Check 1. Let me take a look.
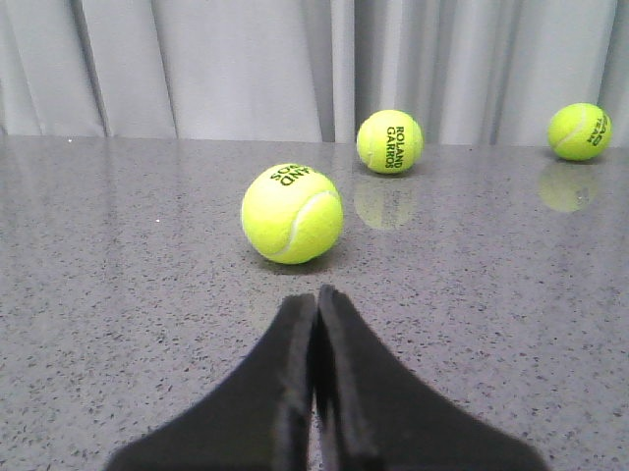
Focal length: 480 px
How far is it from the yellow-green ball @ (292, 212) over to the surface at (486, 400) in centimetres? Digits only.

15

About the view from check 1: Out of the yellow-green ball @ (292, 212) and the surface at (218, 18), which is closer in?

yellow-green ball @ (292, 212)

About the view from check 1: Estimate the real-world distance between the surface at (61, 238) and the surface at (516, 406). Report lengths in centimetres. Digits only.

33

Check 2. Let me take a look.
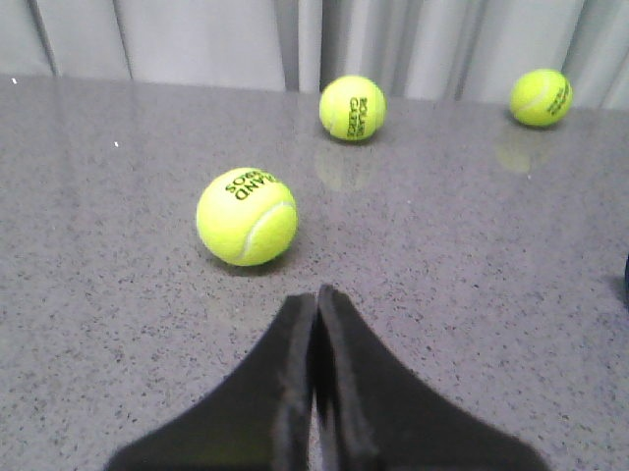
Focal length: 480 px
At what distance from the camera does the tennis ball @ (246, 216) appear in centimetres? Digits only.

30

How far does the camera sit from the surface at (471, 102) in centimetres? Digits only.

63

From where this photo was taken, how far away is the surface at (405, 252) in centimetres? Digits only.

37

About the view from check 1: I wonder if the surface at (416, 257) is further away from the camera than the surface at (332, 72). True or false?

False.

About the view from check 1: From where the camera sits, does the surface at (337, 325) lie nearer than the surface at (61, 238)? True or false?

True.

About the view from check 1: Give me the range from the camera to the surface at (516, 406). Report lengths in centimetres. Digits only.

21

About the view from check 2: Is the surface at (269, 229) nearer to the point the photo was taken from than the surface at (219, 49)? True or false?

True.

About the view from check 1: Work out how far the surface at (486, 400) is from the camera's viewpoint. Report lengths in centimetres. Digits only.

22

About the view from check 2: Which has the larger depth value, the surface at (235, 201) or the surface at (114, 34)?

surface at (114, 34)

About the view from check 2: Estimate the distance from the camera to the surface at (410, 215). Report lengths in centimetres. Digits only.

41

